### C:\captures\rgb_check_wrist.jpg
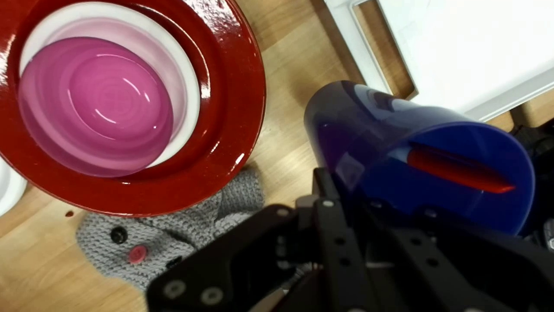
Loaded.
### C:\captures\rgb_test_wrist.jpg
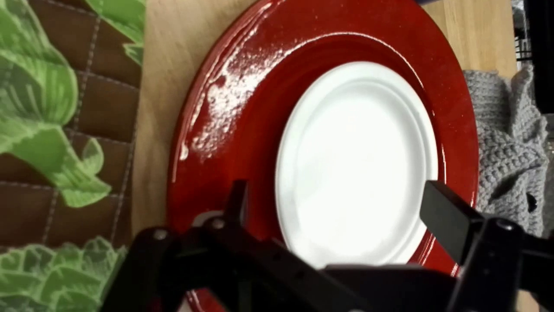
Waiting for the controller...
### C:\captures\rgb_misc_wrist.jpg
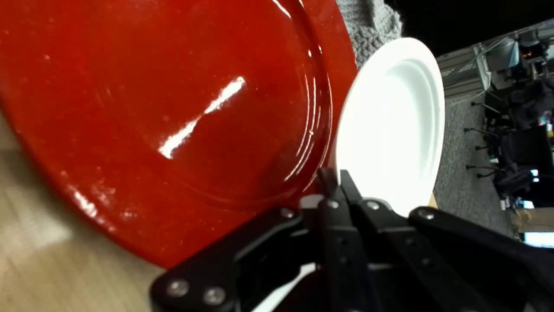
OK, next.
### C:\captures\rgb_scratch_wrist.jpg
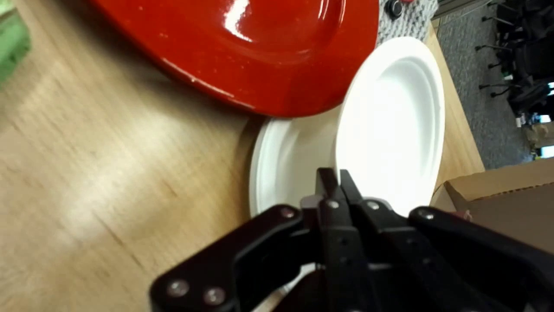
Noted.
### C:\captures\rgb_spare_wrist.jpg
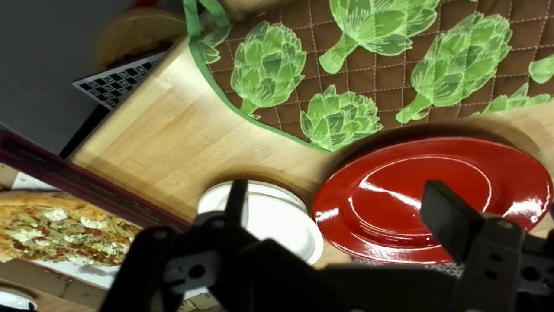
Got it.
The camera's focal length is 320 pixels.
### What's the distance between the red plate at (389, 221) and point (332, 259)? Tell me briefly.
Straight line: 5.7 in.

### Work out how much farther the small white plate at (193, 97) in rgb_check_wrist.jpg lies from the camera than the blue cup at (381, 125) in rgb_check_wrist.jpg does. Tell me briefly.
It's 5.5 in farther away.

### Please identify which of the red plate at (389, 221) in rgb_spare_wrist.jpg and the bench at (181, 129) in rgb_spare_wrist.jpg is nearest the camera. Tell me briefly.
I'd say the bench.

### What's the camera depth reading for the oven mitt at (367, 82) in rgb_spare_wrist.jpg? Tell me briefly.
It's roughly 10.1 in from the lens.

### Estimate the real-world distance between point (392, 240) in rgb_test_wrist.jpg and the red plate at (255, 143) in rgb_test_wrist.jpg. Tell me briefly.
Roughly 5.1 in.

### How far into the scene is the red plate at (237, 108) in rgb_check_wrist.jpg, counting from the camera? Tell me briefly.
Maybe 12.0 in.

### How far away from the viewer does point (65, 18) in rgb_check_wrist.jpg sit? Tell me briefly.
Its depth is about 10.3 in.

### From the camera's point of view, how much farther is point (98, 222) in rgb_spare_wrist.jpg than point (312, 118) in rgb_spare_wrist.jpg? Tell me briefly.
9.1 in.

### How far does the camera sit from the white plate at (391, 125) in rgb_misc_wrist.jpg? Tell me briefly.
Depth: 8.7 in.

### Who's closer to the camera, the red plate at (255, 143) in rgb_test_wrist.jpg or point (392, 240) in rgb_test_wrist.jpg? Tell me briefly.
Should be the red plate at (255, 143) in rgb_test_wrist.jpg.

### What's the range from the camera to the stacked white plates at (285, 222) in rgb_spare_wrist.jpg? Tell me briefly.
That's 17.5 in.

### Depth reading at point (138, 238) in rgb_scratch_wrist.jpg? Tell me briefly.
Around 5.6 in.

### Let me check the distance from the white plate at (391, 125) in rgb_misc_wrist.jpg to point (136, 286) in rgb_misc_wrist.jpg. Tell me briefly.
About 7.2 in apart.

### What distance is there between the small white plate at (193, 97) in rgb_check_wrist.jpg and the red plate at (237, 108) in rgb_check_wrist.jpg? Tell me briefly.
Around 1.7 in.

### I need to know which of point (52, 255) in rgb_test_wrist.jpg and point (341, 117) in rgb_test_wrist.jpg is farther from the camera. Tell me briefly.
Looks like point (341, 117) in rgb_test_wrist.jpg.

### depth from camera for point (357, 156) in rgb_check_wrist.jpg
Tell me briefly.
6.0 in from the camera.

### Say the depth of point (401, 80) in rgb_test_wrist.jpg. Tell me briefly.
Depth: 8.4 in.

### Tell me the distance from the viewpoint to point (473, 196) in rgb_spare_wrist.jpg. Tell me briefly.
Close to 14.8 in.

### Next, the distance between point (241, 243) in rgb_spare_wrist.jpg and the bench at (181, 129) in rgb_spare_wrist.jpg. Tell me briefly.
That's roughly 11.1 in.

